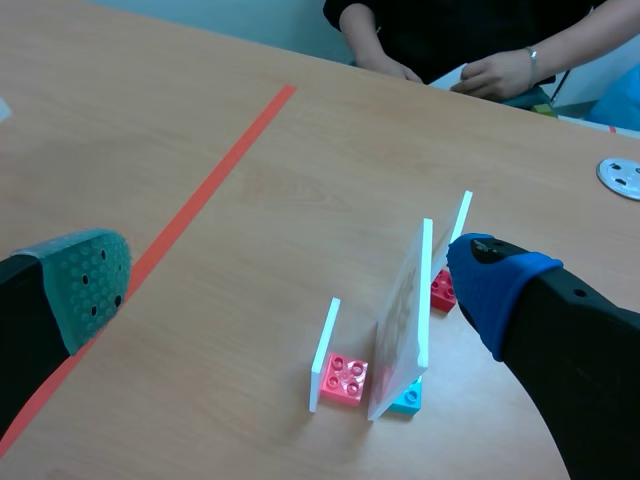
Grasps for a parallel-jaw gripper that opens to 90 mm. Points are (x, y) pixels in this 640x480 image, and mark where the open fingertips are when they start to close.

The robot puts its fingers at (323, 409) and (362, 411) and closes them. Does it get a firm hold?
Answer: No

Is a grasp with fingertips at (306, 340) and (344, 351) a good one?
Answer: Yes

